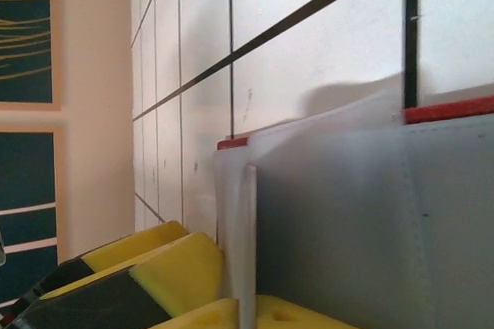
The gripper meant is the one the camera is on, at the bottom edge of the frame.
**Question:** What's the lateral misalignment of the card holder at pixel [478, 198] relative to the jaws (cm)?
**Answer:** right by 3

